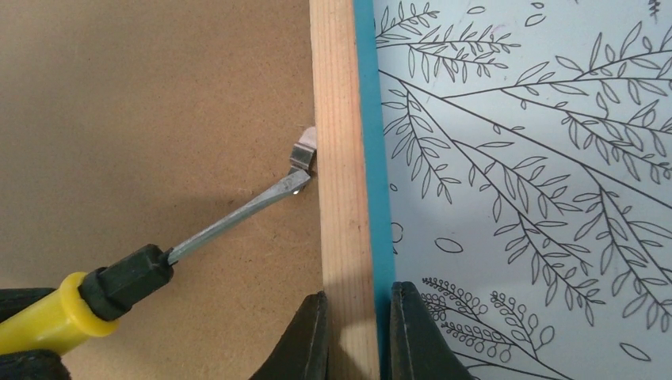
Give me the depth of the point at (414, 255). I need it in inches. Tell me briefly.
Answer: The point at (414, 255) has a depth from the camera of 4.0in.
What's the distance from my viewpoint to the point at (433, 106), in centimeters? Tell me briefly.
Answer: The point at (433, 106) is at a depth of 10.5cm.
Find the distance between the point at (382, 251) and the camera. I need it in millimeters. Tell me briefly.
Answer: Looking through the camera, the point at (382, 251) is about 94mm away.
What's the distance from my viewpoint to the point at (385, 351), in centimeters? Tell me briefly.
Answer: The depth of the point at (385, 351) is 8.4cm.
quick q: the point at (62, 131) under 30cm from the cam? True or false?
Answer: True
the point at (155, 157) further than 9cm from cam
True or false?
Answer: True
